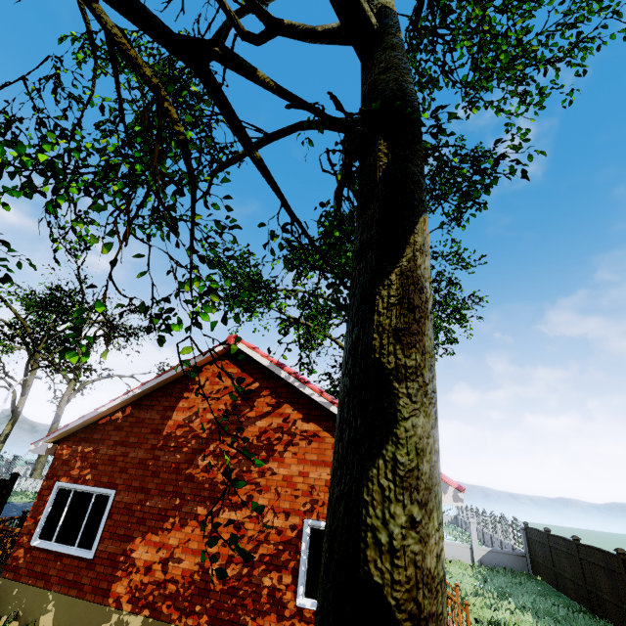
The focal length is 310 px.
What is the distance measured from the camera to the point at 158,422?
859 centimetres

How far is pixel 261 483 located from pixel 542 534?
724 inches

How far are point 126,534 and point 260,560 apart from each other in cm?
344

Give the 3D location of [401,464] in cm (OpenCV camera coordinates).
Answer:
(60, 102, 211)

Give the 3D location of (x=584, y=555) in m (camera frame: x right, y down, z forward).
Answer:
(11.21, 9.99, 12.92)

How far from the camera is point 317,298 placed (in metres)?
15.0

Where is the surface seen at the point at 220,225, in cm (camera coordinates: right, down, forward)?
(-107, -101, 361)

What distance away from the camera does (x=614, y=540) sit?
48188 millimetres

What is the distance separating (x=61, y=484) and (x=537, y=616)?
16.5 meters

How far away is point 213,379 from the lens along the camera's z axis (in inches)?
347

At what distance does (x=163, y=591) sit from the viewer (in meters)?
6.66

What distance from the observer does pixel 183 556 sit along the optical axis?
22.6 ft

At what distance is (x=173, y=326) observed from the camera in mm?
3662

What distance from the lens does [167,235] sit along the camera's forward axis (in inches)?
111

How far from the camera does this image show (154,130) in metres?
7.94

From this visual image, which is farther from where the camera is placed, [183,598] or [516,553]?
[516,553]

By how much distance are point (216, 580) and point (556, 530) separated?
72115 millimetres

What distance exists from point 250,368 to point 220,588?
4.70 metres

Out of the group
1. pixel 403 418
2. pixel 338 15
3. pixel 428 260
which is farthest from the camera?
pixel 338 15

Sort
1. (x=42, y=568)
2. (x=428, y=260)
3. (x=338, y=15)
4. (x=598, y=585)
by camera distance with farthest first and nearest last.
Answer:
(x=598, y=585) > (x=42, y=568) > (x=338, y=15) > (x=428, y=260)

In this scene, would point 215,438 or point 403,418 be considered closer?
point 403,418

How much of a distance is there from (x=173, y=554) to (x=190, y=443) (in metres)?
2.28

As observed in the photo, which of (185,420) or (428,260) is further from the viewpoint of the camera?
(185,420)
